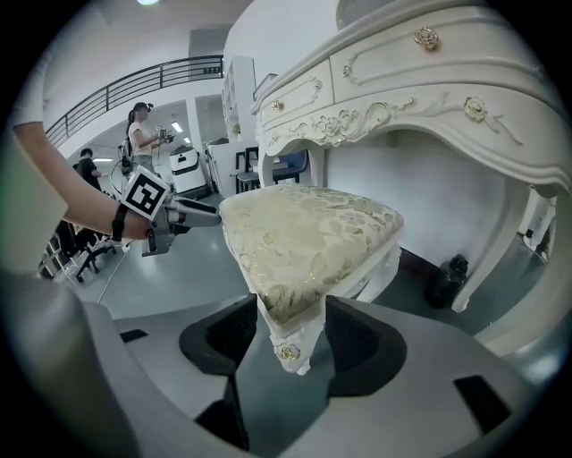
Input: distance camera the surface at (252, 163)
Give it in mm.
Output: 1177 mm.
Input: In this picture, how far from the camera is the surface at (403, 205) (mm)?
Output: 478 mm.
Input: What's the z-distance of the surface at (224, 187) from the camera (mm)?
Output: 1513 mm.
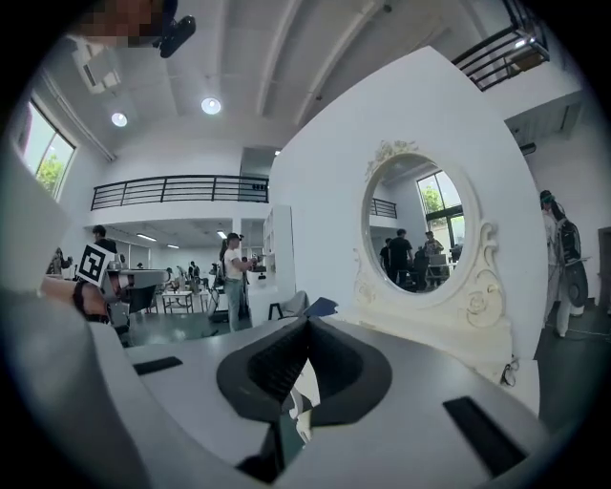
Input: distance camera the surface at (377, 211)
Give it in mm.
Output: 689 mm.
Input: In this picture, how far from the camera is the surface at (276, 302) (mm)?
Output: 1728 mm.
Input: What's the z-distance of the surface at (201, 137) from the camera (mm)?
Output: 3349 mm.
